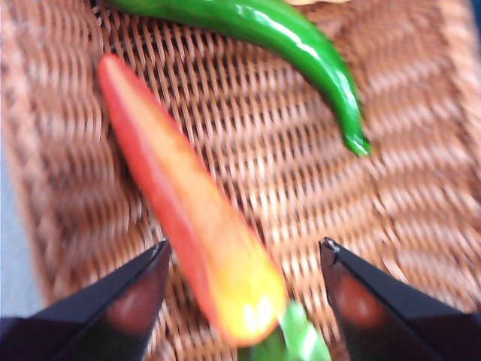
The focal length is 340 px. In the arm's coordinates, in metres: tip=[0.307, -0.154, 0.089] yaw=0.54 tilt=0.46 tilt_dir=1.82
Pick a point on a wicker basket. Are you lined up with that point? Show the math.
Wicker basket: at (421, 150)
Going straight down, the gripper lands at: (241, 254)
Error right in the image ~ 0.094 m
Error up in the image ~ 0.050 m
Image right, in the arm's axes = (cos(yaw), sin(yaw)) = (cos(0.54), sin(0.54)) = (0.858, 0.514)
Image up, in the arm's axes = (-sin(yaw), cos(yaw)) = (-0.514, 0.858)
Move = error right * image right + error up * image up = 0.094 * (0.858, 0.514) + 0.050 * (-0.514, 0.858) = (0.055, 0.091) m
Goal = tip + move = (0.307, -0.154) + (0.055, 0.091) = (0.362, -0.063) m
Length of the move = sqrt(0.055**2 + 0.091**2) = 0.106 m
Lined up (within 0.02 m)? 0.106 >= 0.02, so no
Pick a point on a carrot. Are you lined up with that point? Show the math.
Carrot: at (189, 211)
Going straight down, the gripper lands at: (241, 254)
Error right in the image ~ -0.022 m
Error up in the image ~ 0.019 m
Image right, in the arm's axes = (cos(yaw), sin(yaw)) = (cos(0.54), sin(0.54)) = (0.858, 0.514)
Image up, in the arm's axes = (-sin(yaw), cos(yaw)) = (-0.514, 0.858)
Move = error right * image right + error up * image up = -0.022 * (0.858, 0.514) + 0.019 * (-0.514, 0.858) = (-0.029, 0.005) m
Goal = tip + move = (0.307, -0.154) + (-0.029, 0.005) = (0.278, -0.149) m
Length of the move = sqrt((-0.029)**2 + 0.005**2) = 0.029 m
Lined up (within 0.02 m)? 0.029 >= 0.02, so no
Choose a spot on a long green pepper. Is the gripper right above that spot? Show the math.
Long green pepper: at (285, 38)
Going straight down, the gripper lands at: (241, 254)
Error right in the image ~ 0.026 m
Error up in the image ~ 0.108 m
Image right, in the arm's axes = (cos(yaw), sin(yaw)) = (cos(0.54), sin(0.54)) = (0.858, 0.514)
Image up, in the arm's axes = (-sin(yaw), cos(yaw)) = (-0.514, 0.858)
Move = error right * image right + error up * image up = 0.026 * (0.858, 0.514) + 0.108 * (-0.514, 0.858) = (-0.033, 0.106) m
Goal = tip + move = (0.307, -0.154) + (-0.033, 0.106) = (0.274, -0.048) m
Length of the move = sqrt((-0.033)**2 + 0.106**2) = 0.111 m
Lined up (within 0.02 m)? 0.111 >= 0.02, so no
